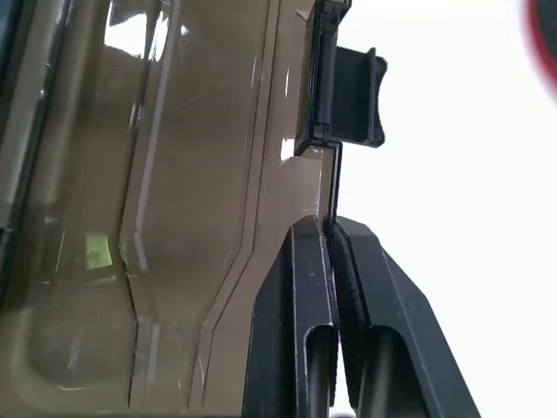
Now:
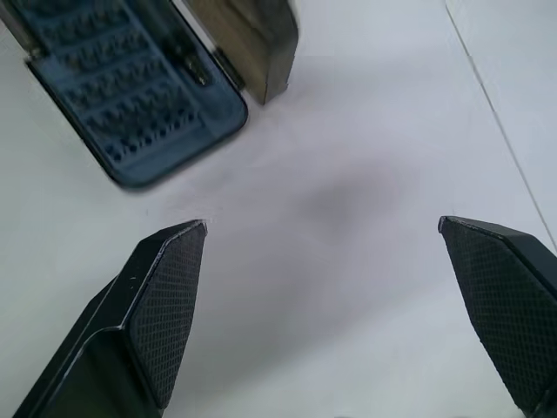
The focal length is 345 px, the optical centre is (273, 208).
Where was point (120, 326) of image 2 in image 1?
on the gripper
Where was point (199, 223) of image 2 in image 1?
on the gripper
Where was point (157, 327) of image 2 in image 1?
on the gripper
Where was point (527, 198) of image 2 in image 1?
out of view
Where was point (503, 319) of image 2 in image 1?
on the gripper
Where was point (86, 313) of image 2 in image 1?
on the gripper
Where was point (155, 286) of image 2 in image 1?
on the gripper
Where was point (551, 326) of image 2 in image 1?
on the gripper
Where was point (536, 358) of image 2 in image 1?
on the gripper
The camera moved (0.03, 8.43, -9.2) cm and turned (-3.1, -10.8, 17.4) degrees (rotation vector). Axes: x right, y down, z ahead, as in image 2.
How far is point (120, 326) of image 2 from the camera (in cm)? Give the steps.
Match in image 1: it moves with the camera, so can't triangulate
Depth by eye ≈ 5.7 cm
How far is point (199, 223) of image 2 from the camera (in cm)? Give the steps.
Match in image 1: it moves with the camera, so can't triangulate
Depth by eye ≈ 10.1 cm
